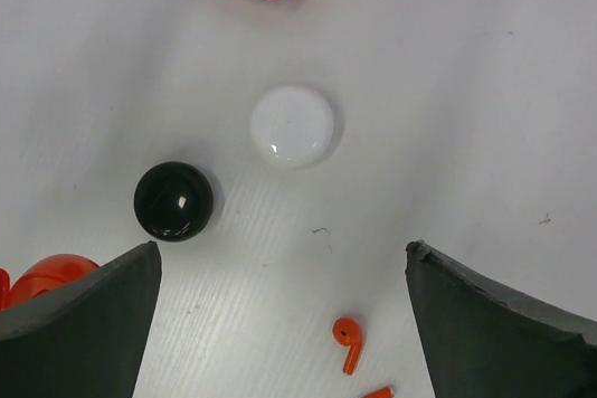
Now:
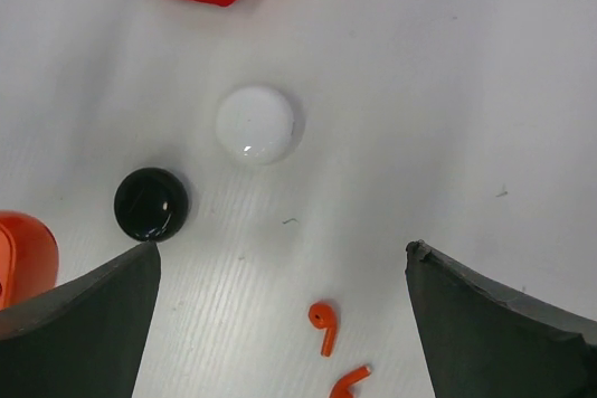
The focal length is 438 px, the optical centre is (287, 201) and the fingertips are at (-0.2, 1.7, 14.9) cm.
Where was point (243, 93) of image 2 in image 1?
[282, 92]
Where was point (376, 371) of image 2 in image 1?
[399, 393]
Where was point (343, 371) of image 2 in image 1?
[365, 391]
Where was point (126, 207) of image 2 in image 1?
[147, 203]
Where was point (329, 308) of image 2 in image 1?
[355, 325]
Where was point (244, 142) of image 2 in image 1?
[279, 144]
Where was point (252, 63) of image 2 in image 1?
[292, 61]
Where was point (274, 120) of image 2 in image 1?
[313, 123]
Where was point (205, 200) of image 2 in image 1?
[231, 201]
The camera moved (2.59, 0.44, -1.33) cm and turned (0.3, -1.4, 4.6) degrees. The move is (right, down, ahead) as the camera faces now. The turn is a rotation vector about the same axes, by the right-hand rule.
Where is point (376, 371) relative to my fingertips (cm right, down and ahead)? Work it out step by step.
In image 1: (399, 393)
Lens distortion: small
With the camera's turn undone = (399, 393) rotated by (-0.3, 1.4, -4.6) degrees = (426, 387)
Parallax in x = 426 − 376 = 50 px
Pixels from centre = 426 − 287 = 139 px
Depth = (focal length × move right − pixels from centre × move ahead) ÷ parallax = (438 × 2.59 − 139 × (-1.33)) ÷ 50 = (1134.42 − (-184.87)) ÷ 50 = 1319.29 ÷ 50 = 26.4 cm
Right of the camera = (x − centre x) × depth ÷ focal length = (376 − 287) × 26.4 ÷ 438 = 5.4 cm
Down from the camera = (y − centre y) × depth ÷ focal length = (371 − 201) × 26.4 ÷ 438 = 10.2 cm
Offset = (right, down, depth) − fingertips = (5.4, 10.2, 26.4) − (-0.2, 1.7, 14.9) = (5.6, 8.5, 11.5) cm
Between the fingers? no
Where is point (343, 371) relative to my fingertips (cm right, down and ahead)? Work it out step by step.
In image 1: (365, 391)
Lens distortion: small
With the camera's turn undone = (365, 391) rotated by (-0.3, 1.4, -4.6) degrees = (391, 387)
Parallax in x = 391 − 343 = 48 px
Pixels from centre = 391 − 287 = 104 px
Depth = (focal length × move right − pixels from centre × move ahead) ÷ parallax = (438 × 2.59 − 104 × (-1.33)) ÷ 48 = (1134.42 − (-138.32)) ÷ 48 = 1272.74 ÷ 48 = 26.5 cm
Right of the camera = (x − centre x) × depth ÷ focal length = (343 − 287) × 26.5 ÷ 438 = 3.4 cm
Down from the camera = (y − centre y) × depth ÷ focal length = (371 − 201) × 26.5 ÷ 438 = 10.3 cm
Offset = (right, down, depth) − fingertips = (3.4, 10.3, 26.5) − (-0.2, 1.7, 14.9) = (3.6, 8.6, 11.6) cm
Between the fingers? no
